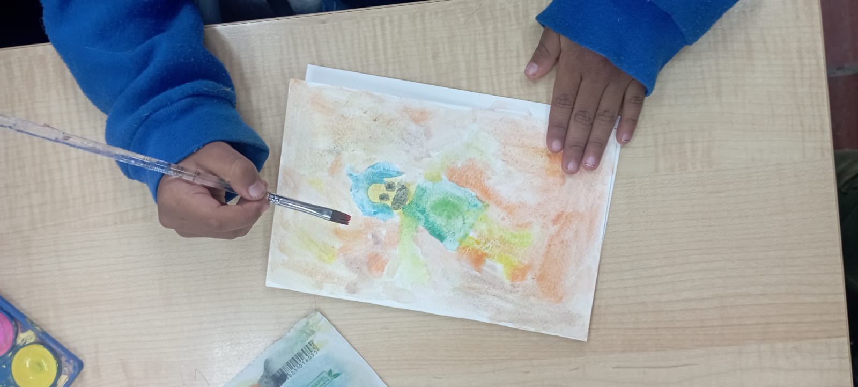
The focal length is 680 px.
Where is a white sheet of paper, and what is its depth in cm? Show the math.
Position in the image: (441, 133)
Edge pixels: (284, 151), (598, 259)
Apparent size = √((598 - 284)² + (259 - 151)²) = 332 px
Actual size ≈ 23.0 cm
Distance from the camera = focal length · actual size / apparent size = 680 · 23.0 / 332 = 47.1 cm
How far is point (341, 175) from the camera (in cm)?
47.2
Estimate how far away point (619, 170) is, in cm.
47.0
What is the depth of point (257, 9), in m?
0.55
